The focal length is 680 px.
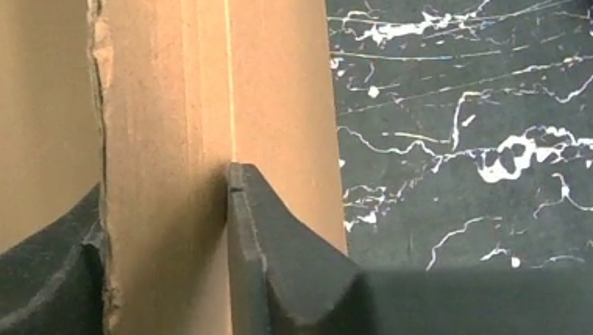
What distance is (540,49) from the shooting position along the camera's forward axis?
456mm

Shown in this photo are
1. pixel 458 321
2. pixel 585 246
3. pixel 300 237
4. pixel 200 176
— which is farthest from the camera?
pixel 585 246

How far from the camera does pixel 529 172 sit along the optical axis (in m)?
0.447

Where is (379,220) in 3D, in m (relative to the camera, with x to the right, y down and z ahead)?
(0.048, 0.031, 0.416)

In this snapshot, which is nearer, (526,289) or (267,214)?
(526,289)

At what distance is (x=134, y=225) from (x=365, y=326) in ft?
0.241

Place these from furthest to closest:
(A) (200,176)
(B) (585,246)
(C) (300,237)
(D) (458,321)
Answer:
(B) (585,246), (A) (200,176), (C) (300,237), (D) (458,321)

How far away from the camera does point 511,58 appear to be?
449 mm

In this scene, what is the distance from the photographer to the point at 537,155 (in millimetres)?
450

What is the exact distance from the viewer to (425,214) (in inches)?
16.73

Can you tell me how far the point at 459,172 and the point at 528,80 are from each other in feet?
0.259

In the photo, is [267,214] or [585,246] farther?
[585,246]

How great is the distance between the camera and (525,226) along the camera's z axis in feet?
1.456

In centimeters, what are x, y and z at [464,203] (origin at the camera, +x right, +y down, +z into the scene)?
(10.1, 2.1, 43.3)

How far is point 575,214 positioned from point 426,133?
0.111 meters

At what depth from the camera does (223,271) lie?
144 mm

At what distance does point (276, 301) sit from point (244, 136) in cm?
8.9

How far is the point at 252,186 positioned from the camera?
12.5cm

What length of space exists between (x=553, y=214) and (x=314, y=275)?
1.302ft

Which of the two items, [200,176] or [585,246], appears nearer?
[200,176]

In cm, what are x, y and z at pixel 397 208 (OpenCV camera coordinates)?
(5.9, 2.3, 42.0)

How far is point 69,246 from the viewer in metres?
0.093
